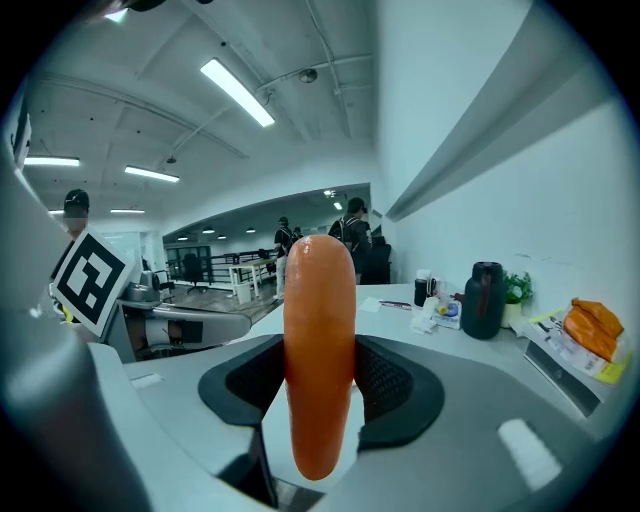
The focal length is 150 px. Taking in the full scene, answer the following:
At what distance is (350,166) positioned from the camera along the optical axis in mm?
2551

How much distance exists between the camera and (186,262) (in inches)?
129.90

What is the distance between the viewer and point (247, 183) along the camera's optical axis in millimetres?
3023

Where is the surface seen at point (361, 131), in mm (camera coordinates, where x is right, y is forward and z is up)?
(784, 2307, 2406)

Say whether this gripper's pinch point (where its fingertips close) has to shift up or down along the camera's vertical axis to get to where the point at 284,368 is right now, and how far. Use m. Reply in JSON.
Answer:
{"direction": "down", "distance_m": 0.026}

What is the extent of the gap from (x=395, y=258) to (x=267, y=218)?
368.7 centimetres

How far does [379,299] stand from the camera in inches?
28.06

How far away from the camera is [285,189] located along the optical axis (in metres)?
2.858

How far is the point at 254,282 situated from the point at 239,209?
5.701ft

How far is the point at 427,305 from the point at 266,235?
4.535m

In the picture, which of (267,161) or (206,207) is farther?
(206,207)

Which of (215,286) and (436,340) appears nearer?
(436,340)

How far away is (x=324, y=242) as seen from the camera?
10.0 cm

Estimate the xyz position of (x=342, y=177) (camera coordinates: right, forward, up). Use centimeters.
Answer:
(42.0, 260.5, 151.6)

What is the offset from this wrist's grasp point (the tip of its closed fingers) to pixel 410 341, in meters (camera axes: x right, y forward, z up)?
(0.270, 0.263, -0.188)

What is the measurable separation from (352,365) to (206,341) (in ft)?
0.420

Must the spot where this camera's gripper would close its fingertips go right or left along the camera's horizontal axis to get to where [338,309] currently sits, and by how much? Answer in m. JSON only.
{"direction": "right", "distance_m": 0.019}

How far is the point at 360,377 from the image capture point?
8.6 centimetres

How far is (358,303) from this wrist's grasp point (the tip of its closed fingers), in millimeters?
649

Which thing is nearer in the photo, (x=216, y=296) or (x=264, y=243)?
(x=216, y=296)

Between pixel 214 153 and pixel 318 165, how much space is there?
8.279 feet

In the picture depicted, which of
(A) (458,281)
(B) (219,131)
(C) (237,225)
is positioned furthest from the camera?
(C) (237,225)

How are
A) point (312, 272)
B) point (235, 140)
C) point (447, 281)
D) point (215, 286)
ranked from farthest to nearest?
point (215, 286), point (235, 140), point (447, 281), point (312, 272)

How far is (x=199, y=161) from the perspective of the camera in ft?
9.242

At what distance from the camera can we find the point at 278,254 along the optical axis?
2.937 m

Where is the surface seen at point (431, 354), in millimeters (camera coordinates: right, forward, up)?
(58, 60, -50)

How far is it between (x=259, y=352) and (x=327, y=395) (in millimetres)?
55
